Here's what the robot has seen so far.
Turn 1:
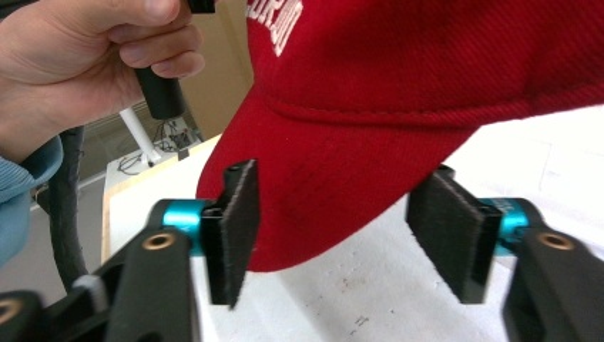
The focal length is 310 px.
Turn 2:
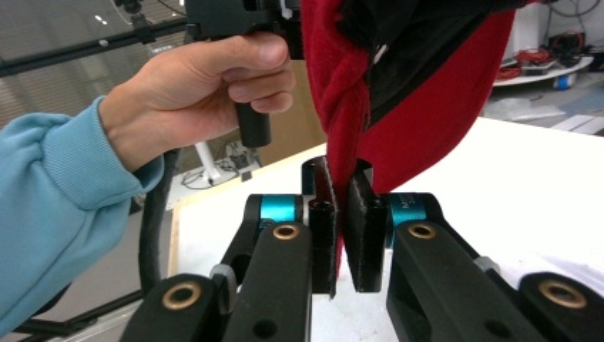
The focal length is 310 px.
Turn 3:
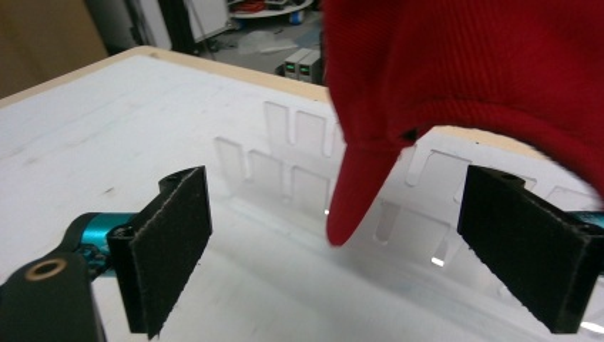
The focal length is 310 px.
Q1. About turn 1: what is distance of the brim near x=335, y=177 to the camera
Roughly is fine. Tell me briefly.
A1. 110 millimetres, roughly.

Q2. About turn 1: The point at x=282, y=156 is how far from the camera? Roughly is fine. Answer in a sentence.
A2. It's 125 millimetres away.

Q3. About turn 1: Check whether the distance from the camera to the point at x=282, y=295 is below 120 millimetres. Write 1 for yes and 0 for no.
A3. 0

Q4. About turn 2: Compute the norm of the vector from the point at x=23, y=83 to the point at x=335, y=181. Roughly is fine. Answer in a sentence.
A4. I get 3109 millimetres.

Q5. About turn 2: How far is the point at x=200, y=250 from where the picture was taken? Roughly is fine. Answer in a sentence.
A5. It's roughly 430 millimetres from the lens.

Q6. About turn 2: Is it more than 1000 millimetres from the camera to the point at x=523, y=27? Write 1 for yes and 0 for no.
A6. 1

